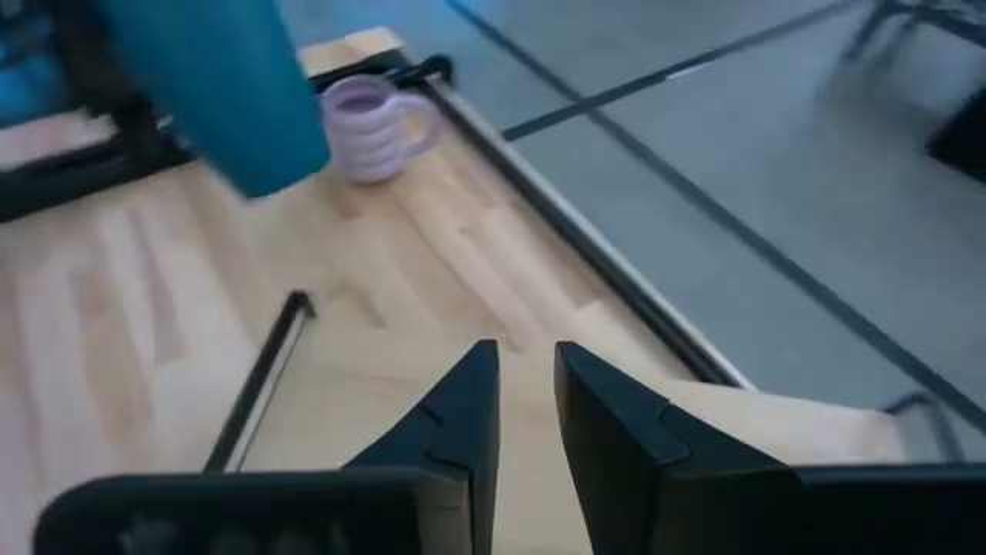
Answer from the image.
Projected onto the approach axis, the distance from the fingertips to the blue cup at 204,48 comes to 14 cm.
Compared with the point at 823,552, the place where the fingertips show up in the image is higher.
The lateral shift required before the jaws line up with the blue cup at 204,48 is 14 cm left.
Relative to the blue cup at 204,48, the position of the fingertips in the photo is lower.
